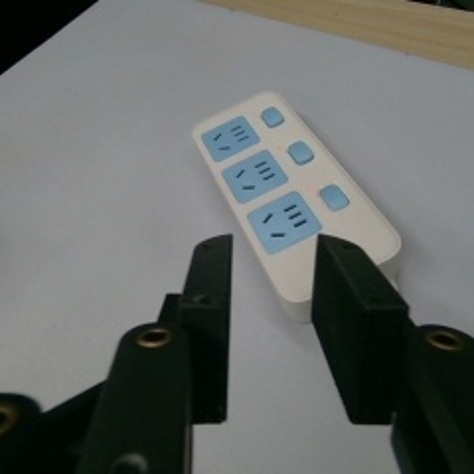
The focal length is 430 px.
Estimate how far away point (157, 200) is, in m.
0.326
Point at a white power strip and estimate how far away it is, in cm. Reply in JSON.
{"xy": [297, 200], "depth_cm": 25.4}
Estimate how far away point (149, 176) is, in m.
0.342
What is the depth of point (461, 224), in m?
0.249
